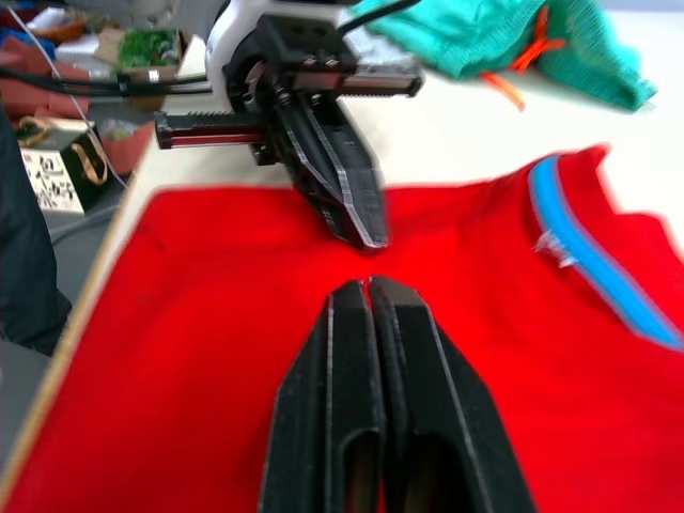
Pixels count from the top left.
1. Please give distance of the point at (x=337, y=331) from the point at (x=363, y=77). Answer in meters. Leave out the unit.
0.143
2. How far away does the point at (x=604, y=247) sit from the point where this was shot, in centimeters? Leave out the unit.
15.9
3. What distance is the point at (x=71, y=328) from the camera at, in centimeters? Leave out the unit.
13.6
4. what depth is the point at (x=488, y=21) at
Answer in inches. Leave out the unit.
13.6
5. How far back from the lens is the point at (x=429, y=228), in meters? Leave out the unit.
0.166
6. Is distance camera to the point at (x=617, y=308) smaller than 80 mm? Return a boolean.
false
